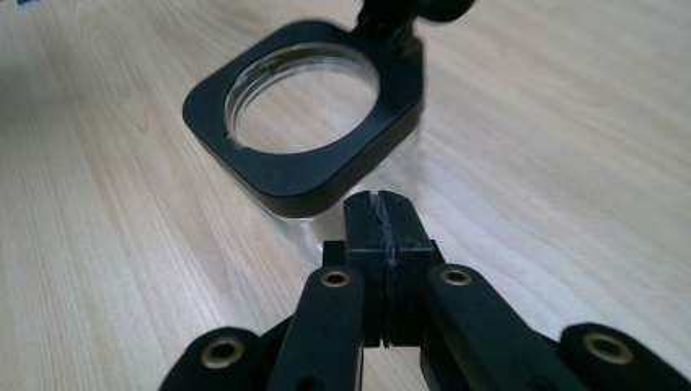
Does pixel (364, 41) fall at a range of less than 100 millimetres from the camera? no
For the log: distance between pixel (351, 54) and pixel (308, 191)? 64 millimetres
Pixel (351, 54) is how far from the camera? 139 millimetres
Depth reading at pixel (290, 173)? 110 millimetres
